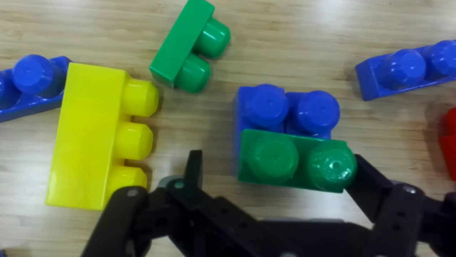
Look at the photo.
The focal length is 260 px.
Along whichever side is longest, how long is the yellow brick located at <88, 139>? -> 94 millimetres.
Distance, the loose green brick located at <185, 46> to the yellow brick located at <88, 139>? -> 89 millimetres.
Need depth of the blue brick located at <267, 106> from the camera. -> 152 millimetres.
